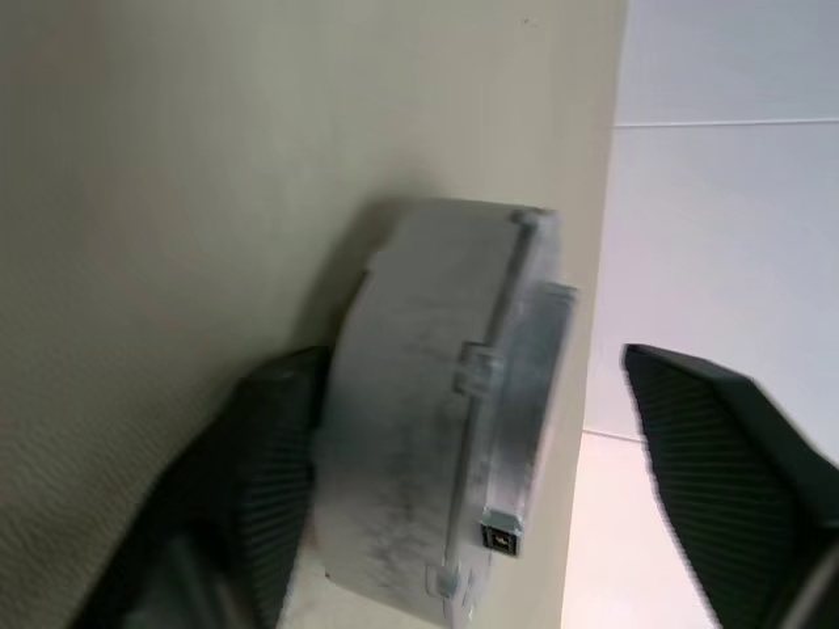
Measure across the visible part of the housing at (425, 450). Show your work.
True span ≈ 8.1 cm
Edge pixels: (390, 604), (482, 202)
Span in the image = √((482 - 390)² + (604 - 202)²) = 412 px
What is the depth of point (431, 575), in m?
0.089
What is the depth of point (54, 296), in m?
0.060
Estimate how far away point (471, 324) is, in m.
0.085
